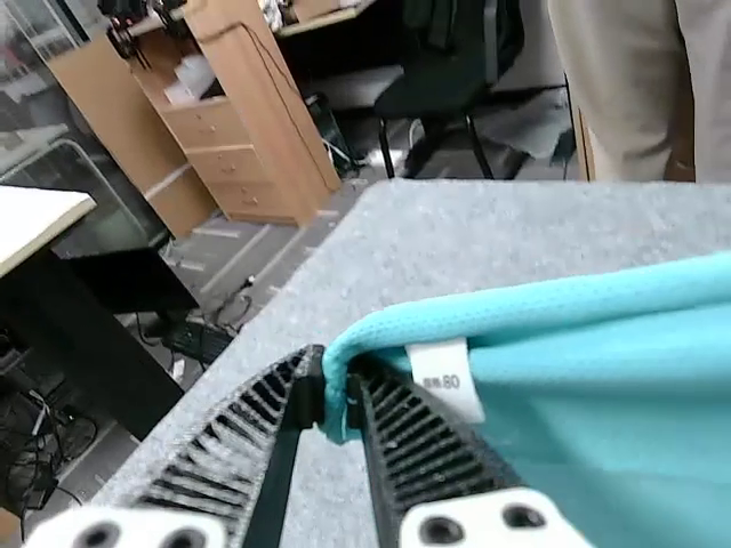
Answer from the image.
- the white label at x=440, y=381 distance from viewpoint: 0.11 m
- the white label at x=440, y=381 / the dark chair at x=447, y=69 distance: 1.84 m
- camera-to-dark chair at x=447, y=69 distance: 1.78 m
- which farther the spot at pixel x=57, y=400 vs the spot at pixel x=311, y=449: The spot at pixel x=57, y=400
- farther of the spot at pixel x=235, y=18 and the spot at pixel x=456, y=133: The spot at pixel x=456, y=133
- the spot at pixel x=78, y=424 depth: 1.76 m
